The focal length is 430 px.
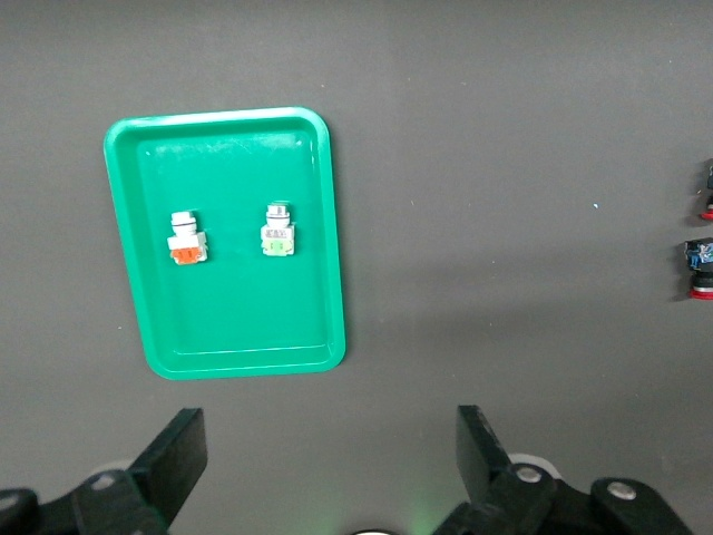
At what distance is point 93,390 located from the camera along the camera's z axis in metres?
0.609

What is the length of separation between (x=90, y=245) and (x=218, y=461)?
0.356 metres

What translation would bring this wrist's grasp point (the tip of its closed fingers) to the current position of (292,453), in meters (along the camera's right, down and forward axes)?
(-0.089, 0.205, 0.472)

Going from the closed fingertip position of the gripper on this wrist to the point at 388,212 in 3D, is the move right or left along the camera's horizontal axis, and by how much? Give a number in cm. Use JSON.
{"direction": "right", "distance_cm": 4.6}

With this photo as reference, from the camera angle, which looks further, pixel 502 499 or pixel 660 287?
pixel 660 287

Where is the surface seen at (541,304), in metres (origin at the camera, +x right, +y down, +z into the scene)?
(0.245, 0.044, 0.580)

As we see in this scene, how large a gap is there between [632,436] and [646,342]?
0.148 meters

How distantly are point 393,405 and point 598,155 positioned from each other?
425mm

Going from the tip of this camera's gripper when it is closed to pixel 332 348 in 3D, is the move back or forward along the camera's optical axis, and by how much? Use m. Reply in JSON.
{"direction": "forward", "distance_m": 0.405}

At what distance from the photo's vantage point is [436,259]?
1.849 ft

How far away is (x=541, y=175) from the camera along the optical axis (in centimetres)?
53.7

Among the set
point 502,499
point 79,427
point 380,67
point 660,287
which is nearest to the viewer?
point 502,499

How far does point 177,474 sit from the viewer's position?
128 mm

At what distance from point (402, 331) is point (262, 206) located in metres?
0.248

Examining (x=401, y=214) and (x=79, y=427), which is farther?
(x=79, y=427)

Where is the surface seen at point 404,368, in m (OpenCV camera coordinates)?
(0.063, 0.134, 0.603)

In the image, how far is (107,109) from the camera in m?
0.515

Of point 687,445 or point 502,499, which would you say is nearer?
point 502,499

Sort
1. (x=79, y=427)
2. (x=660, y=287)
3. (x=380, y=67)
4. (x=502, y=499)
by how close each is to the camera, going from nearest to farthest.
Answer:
(x=502, y=499)
(x=380, y=67)
(x=660, y=287)
(x=79, y=427)

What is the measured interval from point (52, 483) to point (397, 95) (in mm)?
746

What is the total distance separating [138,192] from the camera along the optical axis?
1.742ft

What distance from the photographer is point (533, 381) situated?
60.8cm

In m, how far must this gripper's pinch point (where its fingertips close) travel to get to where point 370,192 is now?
0.412

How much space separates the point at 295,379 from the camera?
0.606 metres

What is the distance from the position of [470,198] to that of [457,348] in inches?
8.02

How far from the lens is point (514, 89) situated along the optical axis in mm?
512

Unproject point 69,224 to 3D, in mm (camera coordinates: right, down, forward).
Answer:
(-373, -61, 549)
